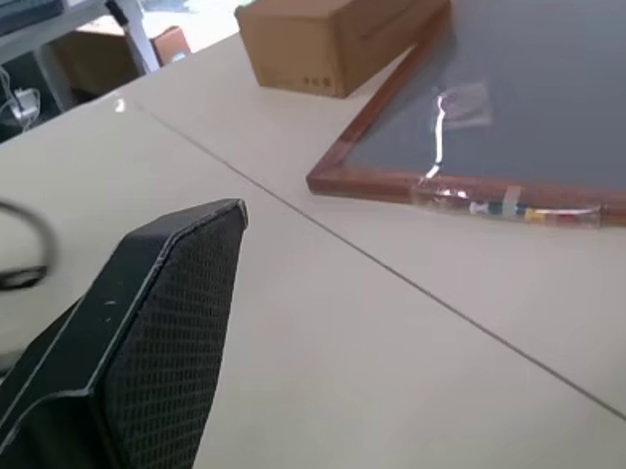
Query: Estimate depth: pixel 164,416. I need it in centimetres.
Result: 7.3 centimeters.
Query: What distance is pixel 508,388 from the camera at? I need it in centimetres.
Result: 30.4 centimeters.
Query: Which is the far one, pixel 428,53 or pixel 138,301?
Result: Pixel 428,53.
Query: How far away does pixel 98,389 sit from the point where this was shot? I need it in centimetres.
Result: 6.1 centimeters.
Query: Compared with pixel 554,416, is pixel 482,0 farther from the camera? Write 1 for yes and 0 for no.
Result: 1
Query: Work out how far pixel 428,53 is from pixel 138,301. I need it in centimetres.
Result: 57.8 centimeters.
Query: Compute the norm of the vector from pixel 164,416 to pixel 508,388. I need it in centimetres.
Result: 26.2 centimeters.
